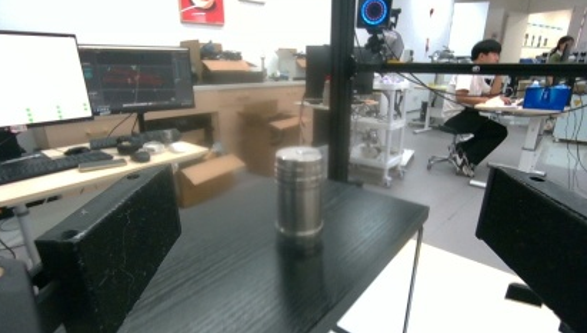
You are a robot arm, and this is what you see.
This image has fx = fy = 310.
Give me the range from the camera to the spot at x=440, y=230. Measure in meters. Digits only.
1.98
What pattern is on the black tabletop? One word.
Woodgrain
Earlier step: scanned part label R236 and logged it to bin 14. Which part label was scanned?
The scanned part label was R236.
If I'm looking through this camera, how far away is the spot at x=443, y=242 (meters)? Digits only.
1.85
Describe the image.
A shiny metal canister stands on a black table between two dark gripper jaws, with monitors, cardboard boxes and people in a workspace behind it.
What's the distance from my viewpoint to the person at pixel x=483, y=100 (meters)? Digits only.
2.63
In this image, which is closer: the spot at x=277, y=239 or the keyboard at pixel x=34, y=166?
spot at x=277, y=239
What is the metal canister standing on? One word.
Table
